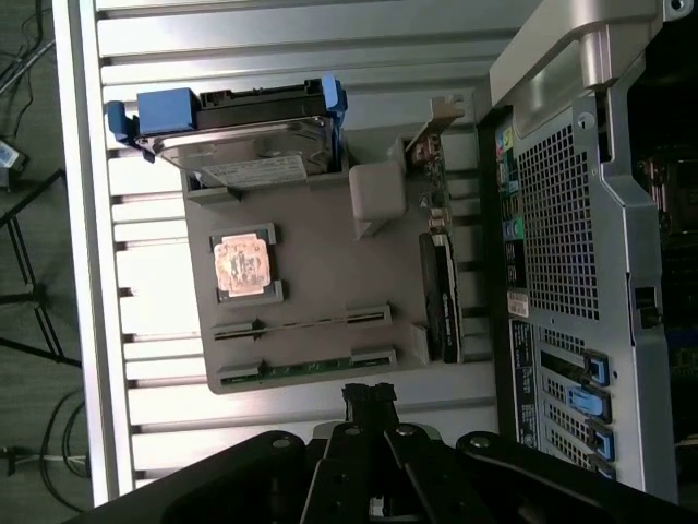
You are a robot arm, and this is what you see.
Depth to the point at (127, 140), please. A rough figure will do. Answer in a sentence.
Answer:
The range from the camera to the point at (127, 140) is 9 inches.
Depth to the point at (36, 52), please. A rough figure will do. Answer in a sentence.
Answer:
The range from the camera to the point at (36, 52) is 47 inches.
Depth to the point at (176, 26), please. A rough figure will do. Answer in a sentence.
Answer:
The range from the camera to the point at (176, 26) is 14 inches.
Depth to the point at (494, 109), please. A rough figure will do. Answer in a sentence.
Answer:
The range from the camera to the point at (494, 109) is 13 inches.
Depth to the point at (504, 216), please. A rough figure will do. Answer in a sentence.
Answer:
The range from the camera to the point at (504, 216) is 14 inches.
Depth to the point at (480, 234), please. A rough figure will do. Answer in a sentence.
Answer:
The range from the camera to the point at (480, 234) is 15 inches.
